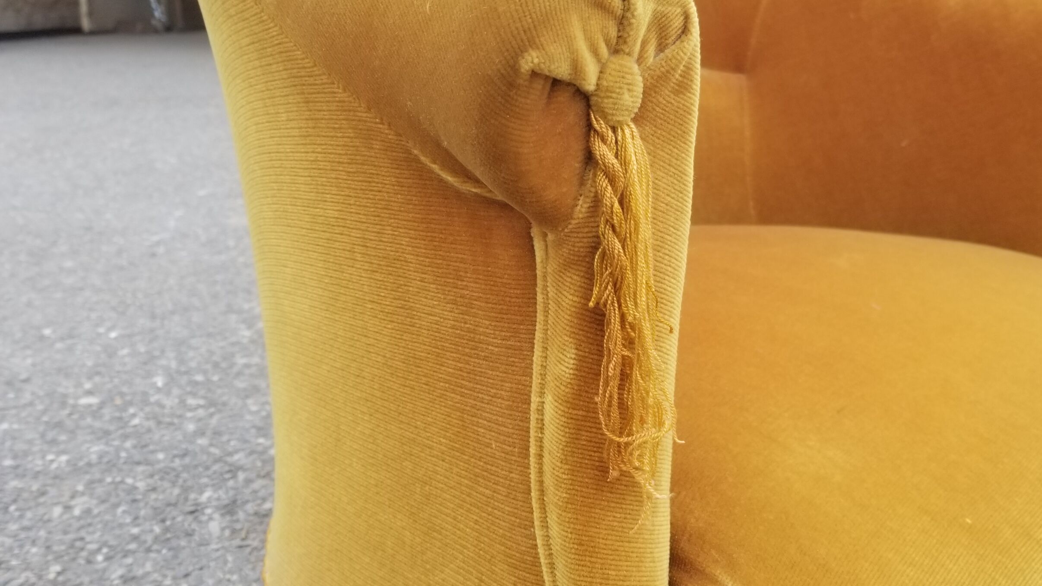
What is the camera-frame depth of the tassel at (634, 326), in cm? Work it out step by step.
Opposite edges: (622, 122), (648, 494)
Real size across the view ~ 13.1 cm
Size in the image = sqrt((648 - 622)**2 + (494 - 122)**2) = 373 px
Focal length ~ 930 px
Depth = focal length * real size / size in the image = 930 * 13.1 / 373 = 32.7 cm
